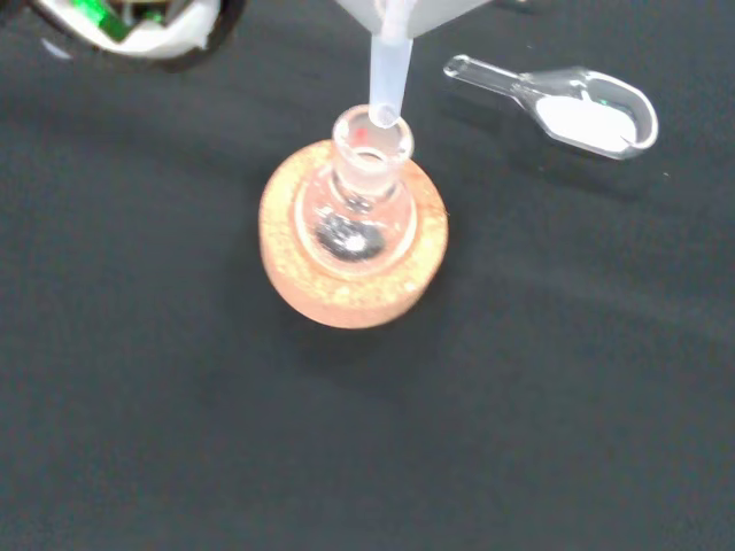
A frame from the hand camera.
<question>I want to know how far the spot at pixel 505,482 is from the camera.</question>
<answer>29.7 centimetres</answer>
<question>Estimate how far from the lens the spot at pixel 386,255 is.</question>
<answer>29.3 centimetres</answer>
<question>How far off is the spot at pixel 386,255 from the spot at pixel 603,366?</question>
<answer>11.4 centimetres</answer>
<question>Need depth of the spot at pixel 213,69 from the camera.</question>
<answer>34.4 centimetres</answer>
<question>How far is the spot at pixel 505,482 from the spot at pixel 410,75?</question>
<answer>20.3 centimetres</answer>
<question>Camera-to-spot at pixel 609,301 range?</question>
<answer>33.2 centimetres</answer>
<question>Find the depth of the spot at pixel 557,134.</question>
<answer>35.4 centimetres</answer>
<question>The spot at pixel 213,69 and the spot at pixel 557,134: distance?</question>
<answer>17.4 centimetres</answer>
